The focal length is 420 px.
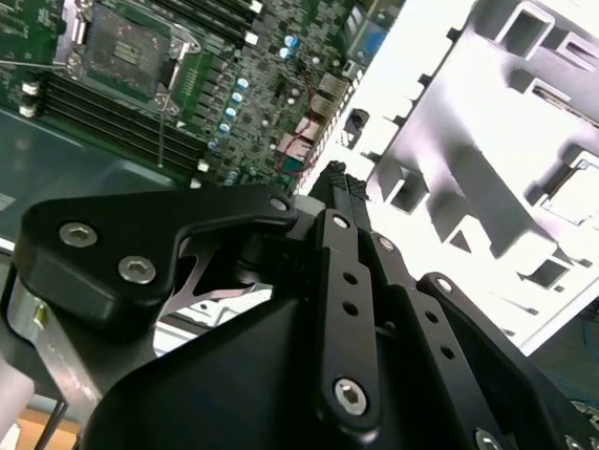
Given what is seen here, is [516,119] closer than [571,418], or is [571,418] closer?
[571,418]

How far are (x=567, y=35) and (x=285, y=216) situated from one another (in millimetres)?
300

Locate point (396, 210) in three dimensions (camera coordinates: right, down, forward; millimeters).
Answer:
(84, -13, 360)

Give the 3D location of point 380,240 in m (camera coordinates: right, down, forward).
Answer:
(0.024, 0.005, 0.125)

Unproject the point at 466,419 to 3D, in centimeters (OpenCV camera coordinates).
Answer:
(2.7, 3.2, 6.8)

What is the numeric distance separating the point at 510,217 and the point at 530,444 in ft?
0.73

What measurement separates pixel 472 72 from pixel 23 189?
13.90 inches

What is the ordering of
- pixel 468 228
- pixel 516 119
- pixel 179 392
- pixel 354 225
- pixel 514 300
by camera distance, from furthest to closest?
pixel 514 300 > pixel 468 228 > pixel 516 119 > pixel 354 225 > pixel 179 392

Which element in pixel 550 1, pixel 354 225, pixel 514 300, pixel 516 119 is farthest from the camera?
pixel 514 300

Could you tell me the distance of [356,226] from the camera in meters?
0.13

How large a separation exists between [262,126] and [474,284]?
291 millimetres

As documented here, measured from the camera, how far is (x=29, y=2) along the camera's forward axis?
12.27 inches

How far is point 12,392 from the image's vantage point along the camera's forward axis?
409 millimetres

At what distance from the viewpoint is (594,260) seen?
0.43 meters

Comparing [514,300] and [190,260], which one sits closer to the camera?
[190,260]

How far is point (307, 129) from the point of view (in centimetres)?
32.2

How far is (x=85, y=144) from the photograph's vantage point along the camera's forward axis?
0.37 meters

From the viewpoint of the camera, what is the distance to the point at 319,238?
10.9 centimetres

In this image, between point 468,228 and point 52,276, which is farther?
point 468,228

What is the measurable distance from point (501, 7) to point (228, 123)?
22.4 cm

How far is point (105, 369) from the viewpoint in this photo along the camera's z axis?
0.07 meters

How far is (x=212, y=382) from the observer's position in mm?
63

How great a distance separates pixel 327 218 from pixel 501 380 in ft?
0.19
